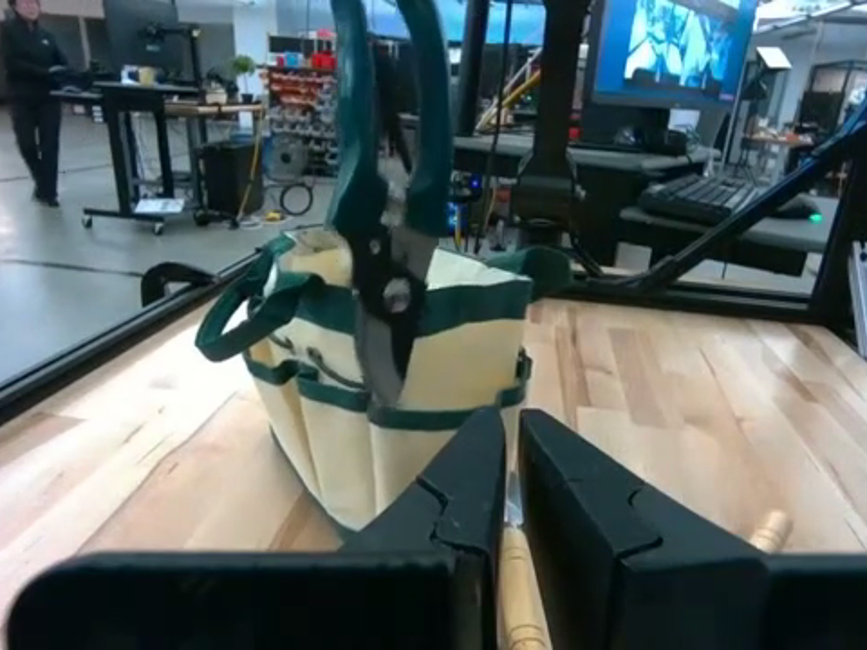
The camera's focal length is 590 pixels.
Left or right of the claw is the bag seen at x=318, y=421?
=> Should be left.
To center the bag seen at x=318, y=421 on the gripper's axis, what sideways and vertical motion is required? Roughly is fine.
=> Go 7 centimetres left and 7 centimetres down.
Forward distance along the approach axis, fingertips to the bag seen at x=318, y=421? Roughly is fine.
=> Approx. 14 centimetres.
